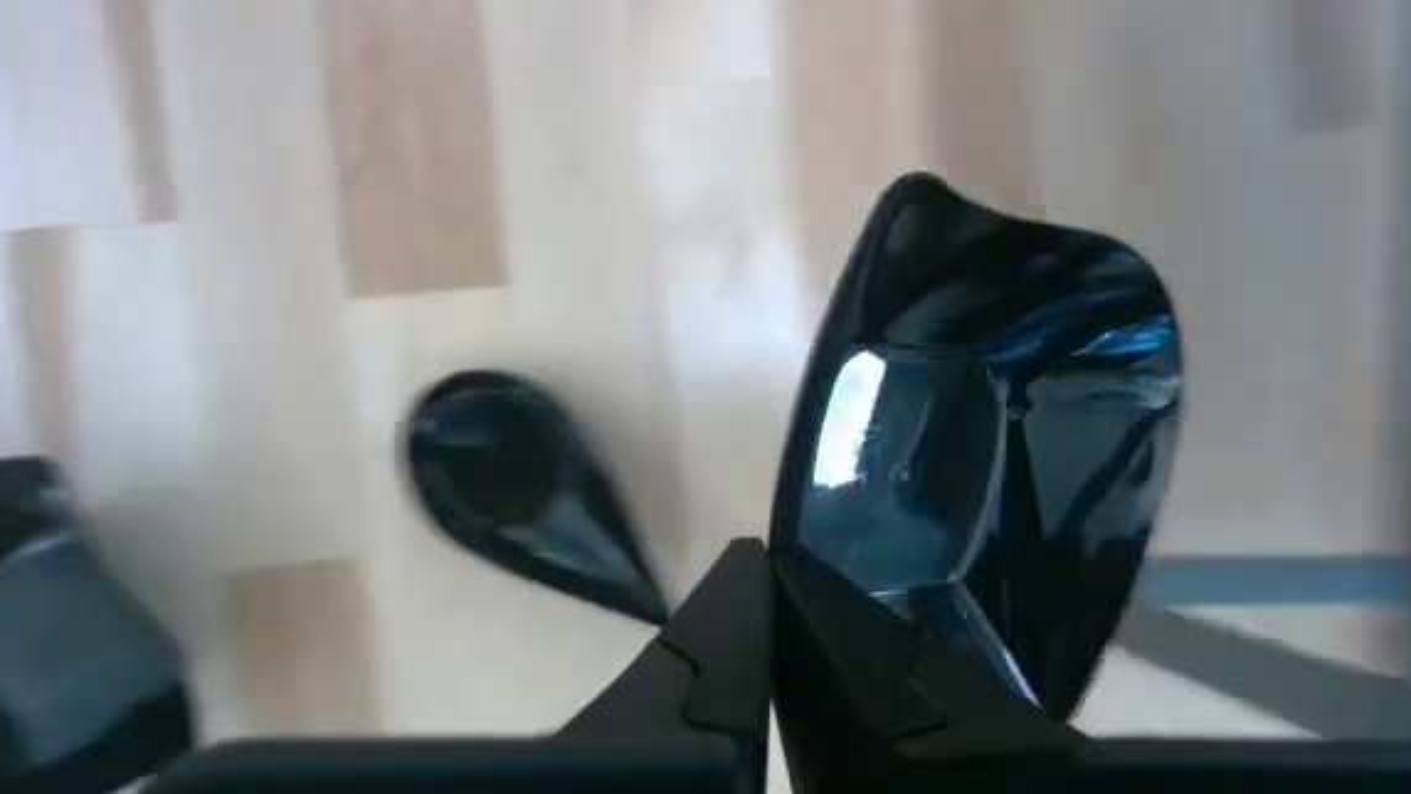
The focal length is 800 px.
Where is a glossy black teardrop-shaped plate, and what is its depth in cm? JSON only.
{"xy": [506, 472], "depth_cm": 22.7}
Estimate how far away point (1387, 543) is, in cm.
27.9
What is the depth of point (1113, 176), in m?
0.264
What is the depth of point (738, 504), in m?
0.247
